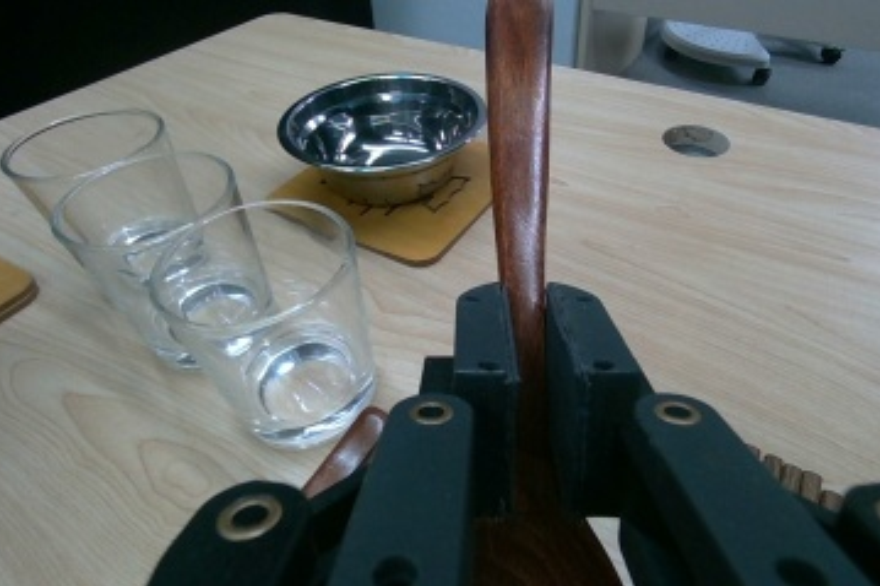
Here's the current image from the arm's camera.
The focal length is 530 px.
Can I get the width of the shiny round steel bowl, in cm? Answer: ~11.9 centimeters
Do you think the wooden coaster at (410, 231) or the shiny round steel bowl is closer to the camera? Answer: The wooden coaster
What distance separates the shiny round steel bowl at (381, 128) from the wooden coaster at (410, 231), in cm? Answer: ~10.3 centimeters
